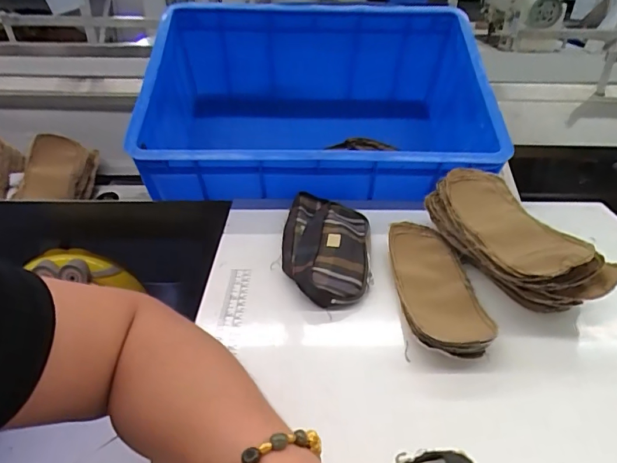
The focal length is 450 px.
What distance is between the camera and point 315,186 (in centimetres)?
64.2

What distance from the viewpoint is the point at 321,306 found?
453 mm

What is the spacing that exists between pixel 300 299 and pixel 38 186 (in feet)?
1.763

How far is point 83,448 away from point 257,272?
44.7cm

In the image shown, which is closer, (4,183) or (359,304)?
(359,304)

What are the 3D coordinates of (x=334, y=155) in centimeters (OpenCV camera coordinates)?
(3.5, -10.1, 60.0)

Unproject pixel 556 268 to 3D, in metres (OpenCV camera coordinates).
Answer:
(0.223, 0.033, 0.404)

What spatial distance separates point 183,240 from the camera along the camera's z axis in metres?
0.684

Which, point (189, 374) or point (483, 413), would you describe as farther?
point (483, 413)

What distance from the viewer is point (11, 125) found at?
92.3 cm

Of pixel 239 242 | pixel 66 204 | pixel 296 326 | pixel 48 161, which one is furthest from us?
pixel 48 161

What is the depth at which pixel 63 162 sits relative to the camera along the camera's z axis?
30.09 inches

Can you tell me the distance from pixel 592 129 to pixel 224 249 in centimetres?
88.6

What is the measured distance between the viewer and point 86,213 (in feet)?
2.168

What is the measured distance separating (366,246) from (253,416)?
284 mm

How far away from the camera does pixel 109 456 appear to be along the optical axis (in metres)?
0.691

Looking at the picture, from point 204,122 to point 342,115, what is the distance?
0.279 meters

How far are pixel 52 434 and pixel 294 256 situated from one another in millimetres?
513

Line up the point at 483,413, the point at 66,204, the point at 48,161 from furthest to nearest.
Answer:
the point at 48,161 > the point at 66,204 > the point at 483,413

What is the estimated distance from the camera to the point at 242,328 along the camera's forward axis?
436 millimetres

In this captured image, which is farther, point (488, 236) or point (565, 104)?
point (565, 104)

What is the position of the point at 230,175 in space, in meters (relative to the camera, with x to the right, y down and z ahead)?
(-0.109, -0.078, 0.625)

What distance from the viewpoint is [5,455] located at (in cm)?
67.1
